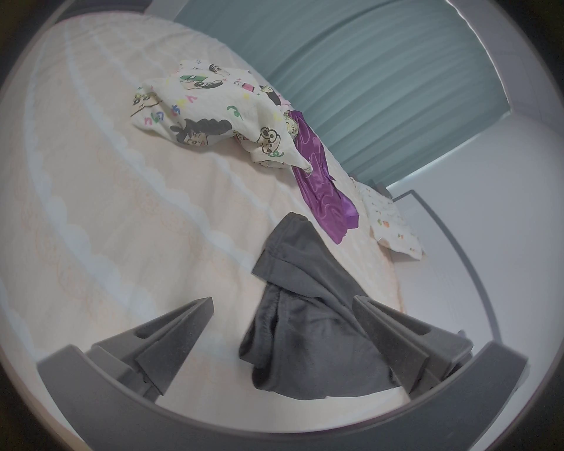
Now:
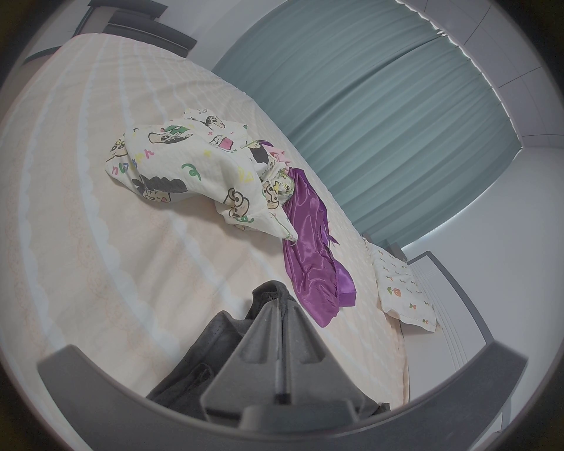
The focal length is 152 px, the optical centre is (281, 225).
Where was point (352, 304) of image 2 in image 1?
[356, 226]
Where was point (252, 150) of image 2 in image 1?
[267, 94]
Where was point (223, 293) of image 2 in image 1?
[271, 216]
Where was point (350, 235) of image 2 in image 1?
[340, 174]
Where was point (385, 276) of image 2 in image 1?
[374, 210]
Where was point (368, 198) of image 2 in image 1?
[354, 138]
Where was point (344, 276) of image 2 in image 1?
[347, 202]
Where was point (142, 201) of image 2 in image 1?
[181, 147]
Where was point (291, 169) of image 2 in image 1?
[289, 112]
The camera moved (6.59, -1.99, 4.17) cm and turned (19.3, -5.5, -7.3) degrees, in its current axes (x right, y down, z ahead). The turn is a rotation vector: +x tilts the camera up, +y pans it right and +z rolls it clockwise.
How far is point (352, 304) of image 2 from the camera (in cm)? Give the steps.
Same point in image 1: (356, 226)
Lens distortion: too large to triangulate
Depth by eye ≈ 27.9 cm
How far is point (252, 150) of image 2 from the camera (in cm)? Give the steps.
Same point in image 1: (267, 94)
Lens distortion: too large to triangulate
Depth by eye ≈ 21.2 cm
